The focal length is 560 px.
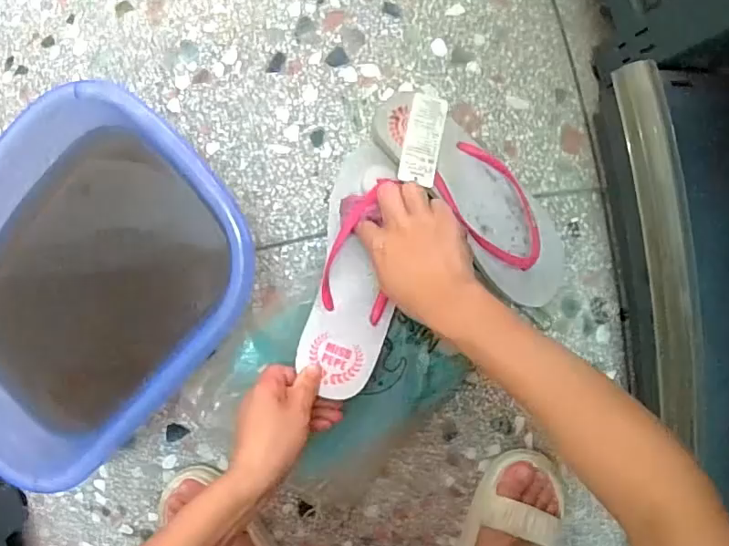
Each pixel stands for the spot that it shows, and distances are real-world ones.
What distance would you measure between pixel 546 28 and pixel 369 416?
46.4 centimetres

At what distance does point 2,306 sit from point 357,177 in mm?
423

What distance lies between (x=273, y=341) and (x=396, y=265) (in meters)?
0.148

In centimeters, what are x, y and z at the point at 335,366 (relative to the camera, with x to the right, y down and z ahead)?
(-2.6, 8.3, 49.0)

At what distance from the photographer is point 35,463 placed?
47.2cm

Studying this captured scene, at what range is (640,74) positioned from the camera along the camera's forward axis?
1.375 ft

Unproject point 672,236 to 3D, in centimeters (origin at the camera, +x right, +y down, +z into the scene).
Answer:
(26.1, -4.2, 42.9)

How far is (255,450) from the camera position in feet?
1.332

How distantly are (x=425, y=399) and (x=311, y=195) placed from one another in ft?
0.759

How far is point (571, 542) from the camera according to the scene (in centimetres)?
59.3

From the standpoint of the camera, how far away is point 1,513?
1.674 feet

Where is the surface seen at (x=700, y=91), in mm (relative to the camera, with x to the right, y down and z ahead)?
(309, -187, 439)

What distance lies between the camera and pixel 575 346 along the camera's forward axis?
576 millimetres

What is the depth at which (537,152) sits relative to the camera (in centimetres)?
56.8

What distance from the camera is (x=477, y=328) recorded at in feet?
1.320

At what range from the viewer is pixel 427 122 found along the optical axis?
53.2cm
